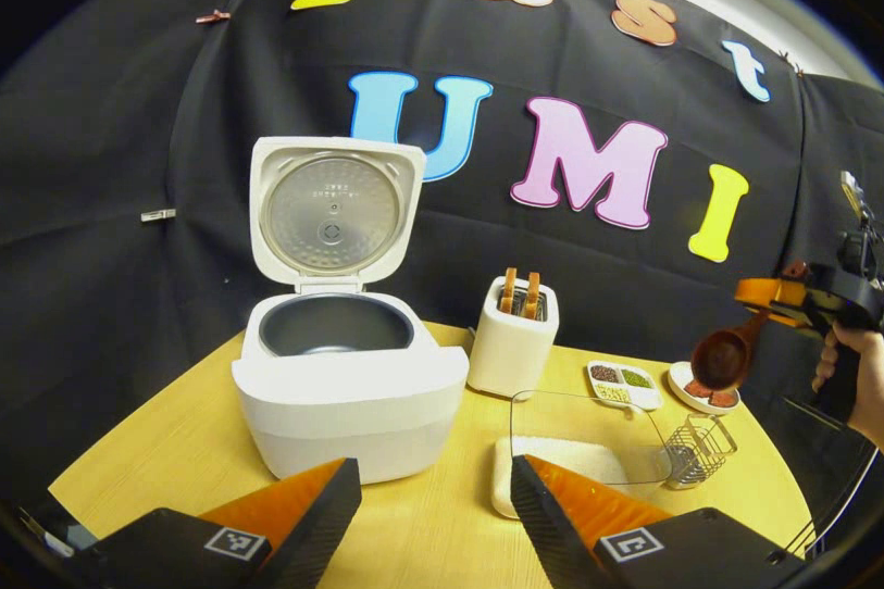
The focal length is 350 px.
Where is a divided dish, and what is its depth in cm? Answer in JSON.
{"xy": [622, 381], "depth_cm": 62.3}
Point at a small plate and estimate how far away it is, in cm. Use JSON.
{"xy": [677, 383], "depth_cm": 61.4}
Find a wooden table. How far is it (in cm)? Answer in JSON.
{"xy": [431, 569], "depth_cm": 26.3}
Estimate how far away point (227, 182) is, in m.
0.734
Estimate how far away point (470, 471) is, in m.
0.411
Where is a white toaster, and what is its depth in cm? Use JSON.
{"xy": [512, 339], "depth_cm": 51.6}
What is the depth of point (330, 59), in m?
0.610
